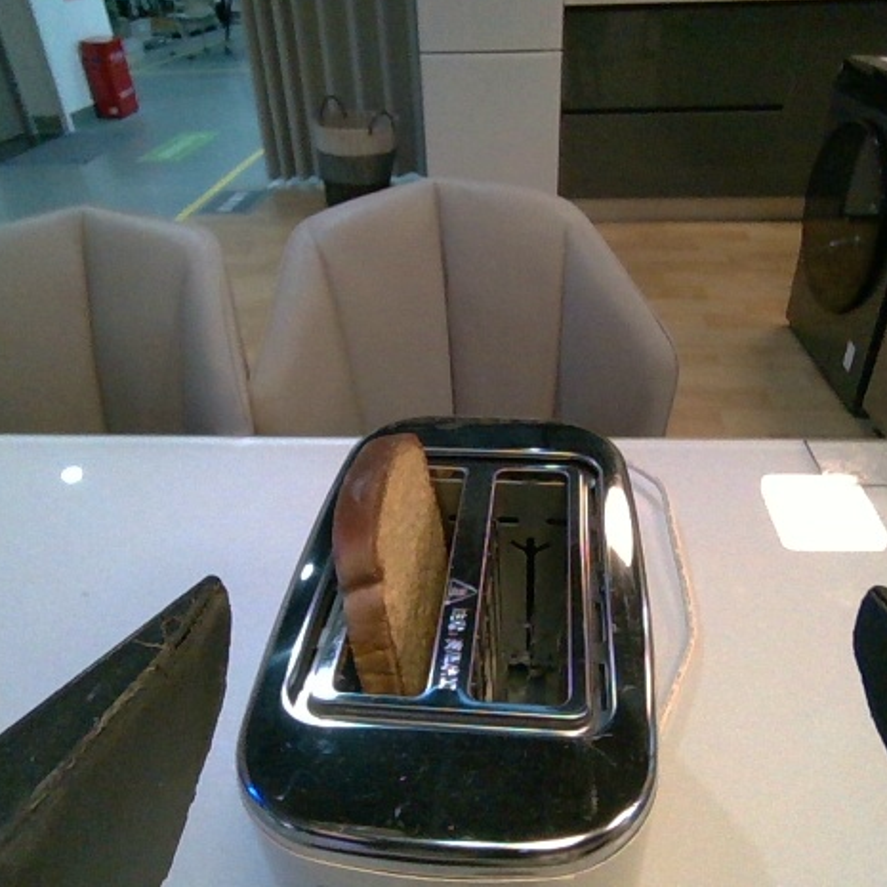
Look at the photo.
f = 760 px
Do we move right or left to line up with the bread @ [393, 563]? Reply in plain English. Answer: The side of the gripper that the bread @ [393, 563] is on is the left.
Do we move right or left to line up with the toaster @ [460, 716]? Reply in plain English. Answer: The side of the gripper that the toaster @ [460, 716] is on is the left.
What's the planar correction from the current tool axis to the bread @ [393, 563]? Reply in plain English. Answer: Aligning the claw with the bread @ [393, 563] in the gripper's own frame takes 4.2 cm left and 12.2 cm down.
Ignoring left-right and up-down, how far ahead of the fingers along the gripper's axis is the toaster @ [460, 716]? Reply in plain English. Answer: The gripper's remaining advance to be level with the toaster @ [460, 716] is 10.5 cm.
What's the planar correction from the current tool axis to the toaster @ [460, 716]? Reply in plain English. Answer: The alignment correction needed for the toaster @ [460, 716] in the end effector's frame is 1.5 cm left and 14.8 cm down.
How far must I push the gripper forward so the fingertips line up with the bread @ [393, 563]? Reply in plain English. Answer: The axial distance from the jaws to the bread @ [393, 563] is 15.8 cm.
